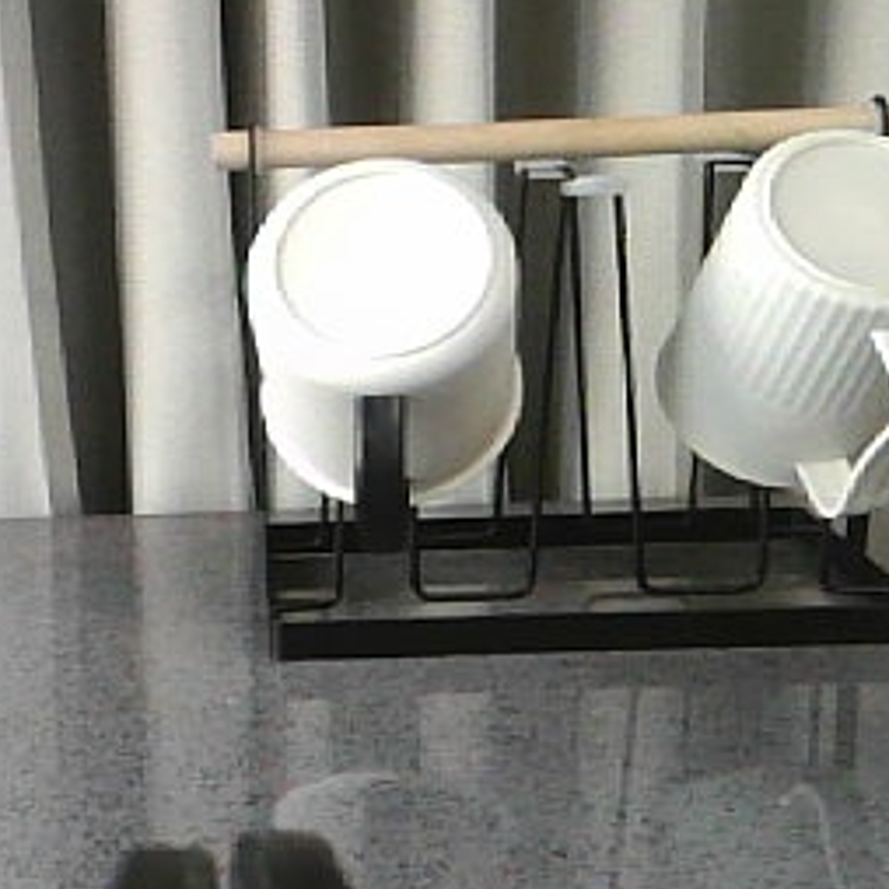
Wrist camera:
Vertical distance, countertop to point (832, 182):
6.1 inches
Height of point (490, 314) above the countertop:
4.8 inches
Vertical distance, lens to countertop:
8.2 inches
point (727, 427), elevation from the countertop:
2.9 inches
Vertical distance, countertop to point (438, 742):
0.0 inches
